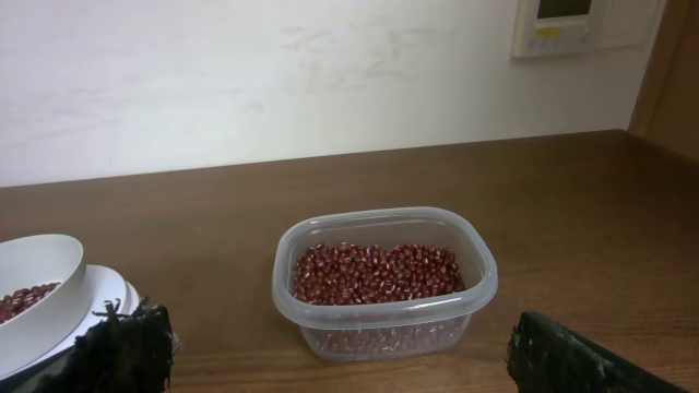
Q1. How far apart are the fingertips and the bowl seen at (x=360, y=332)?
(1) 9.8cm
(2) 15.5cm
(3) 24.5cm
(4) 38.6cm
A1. 2

